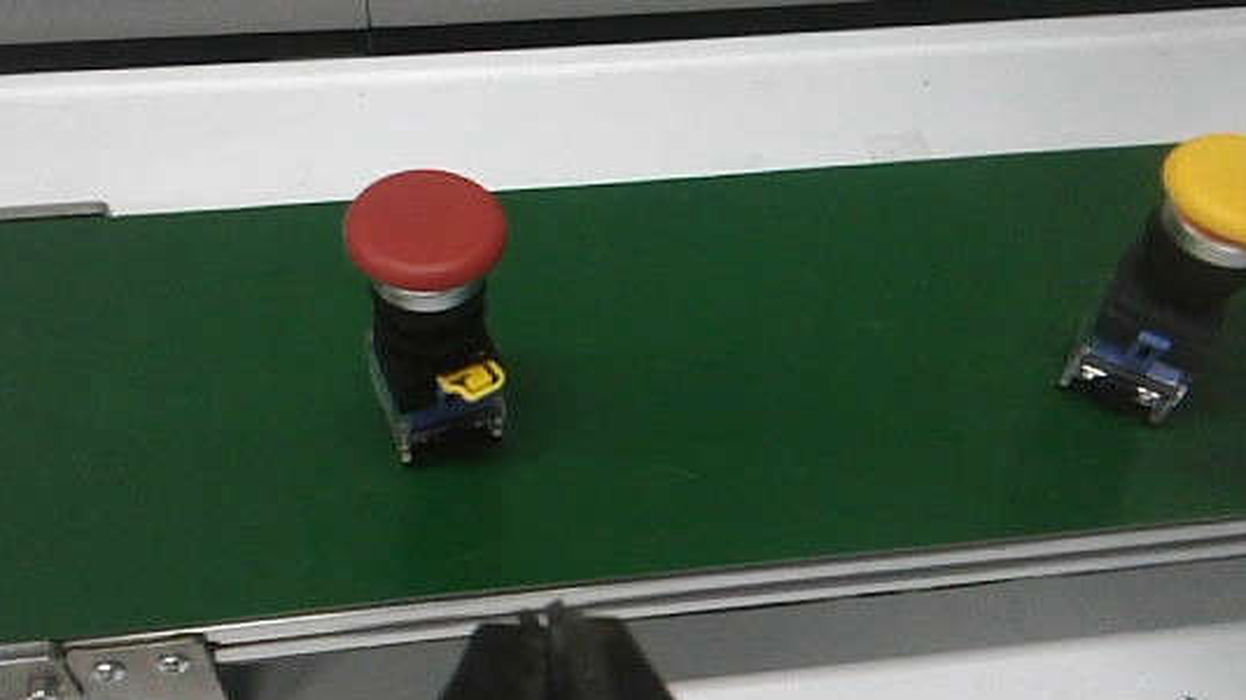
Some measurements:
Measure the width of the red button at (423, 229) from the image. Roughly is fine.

4cm.

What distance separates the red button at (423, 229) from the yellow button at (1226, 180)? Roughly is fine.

20cm.

